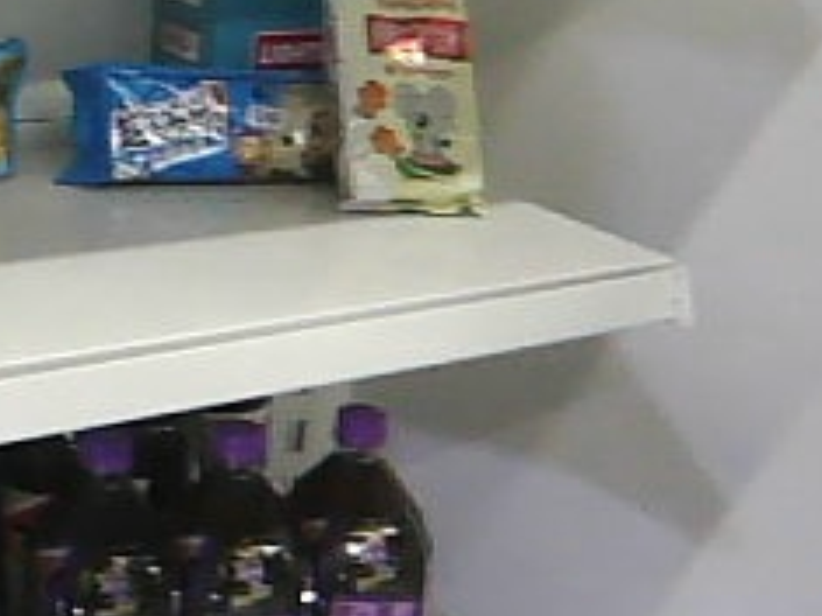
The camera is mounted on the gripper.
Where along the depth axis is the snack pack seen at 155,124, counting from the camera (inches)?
It's roughly 41.4 inches from the lens.
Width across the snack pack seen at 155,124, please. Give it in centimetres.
Probably around 6.9 centimetres.
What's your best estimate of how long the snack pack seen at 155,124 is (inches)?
It's about 6.6 inches long.
